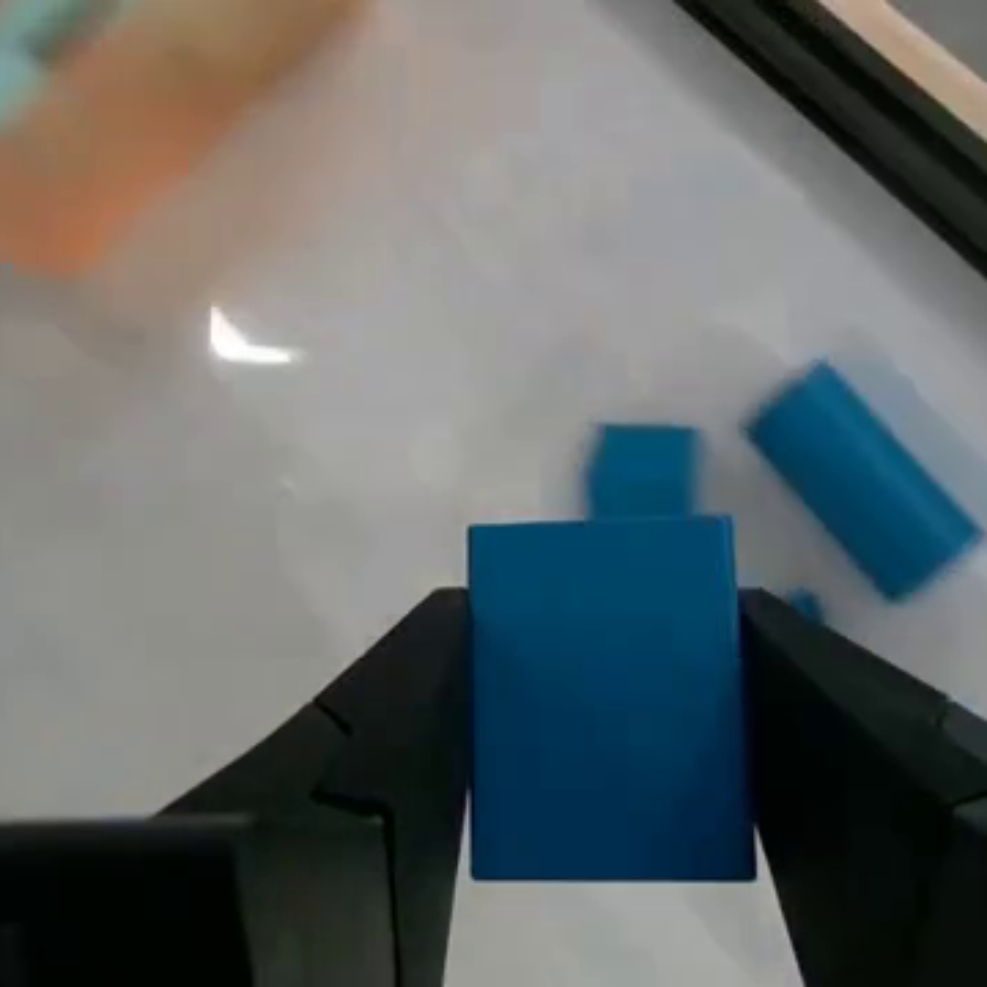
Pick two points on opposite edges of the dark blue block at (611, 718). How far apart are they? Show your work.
Actual size ≈ 3.7 cm
Edges: (609, 523), (613, 879)
Apparent size = √((613 − 609)² + (879 − 523)²) = 356 px
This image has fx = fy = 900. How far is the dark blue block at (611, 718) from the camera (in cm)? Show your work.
Distance = focal length × actual size / apparent size = 900 × 3.7 / 356 = 9.4 cm
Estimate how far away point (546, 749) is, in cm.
9.4
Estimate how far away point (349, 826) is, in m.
0.06
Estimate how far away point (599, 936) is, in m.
0.26
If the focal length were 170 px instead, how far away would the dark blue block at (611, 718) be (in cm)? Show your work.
Distance = focal length × actual size / apparent size = 170 × 3.7 / 356 = 1.8 cm
